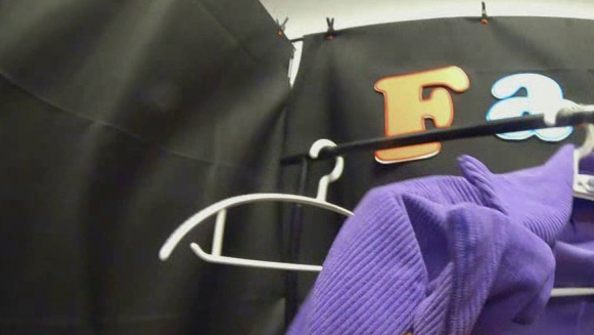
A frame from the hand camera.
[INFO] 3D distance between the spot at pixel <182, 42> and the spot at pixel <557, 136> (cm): 88.6
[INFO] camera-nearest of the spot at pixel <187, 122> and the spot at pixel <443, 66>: spot at pixel <187, 122>
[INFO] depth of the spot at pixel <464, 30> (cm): 82.6
